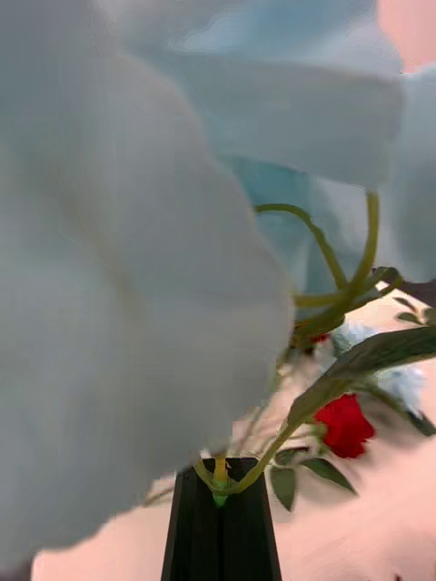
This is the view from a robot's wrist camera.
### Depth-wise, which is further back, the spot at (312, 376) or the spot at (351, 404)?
The spot at (312, 376)

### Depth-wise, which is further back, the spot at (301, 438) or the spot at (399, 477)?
The spot at (301, 438)

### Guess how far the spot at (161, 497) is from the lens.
18.4 inches

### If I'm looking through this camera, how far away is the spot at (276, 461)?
18.0 inches

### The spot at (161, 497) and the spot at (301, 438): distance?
8.0 inches

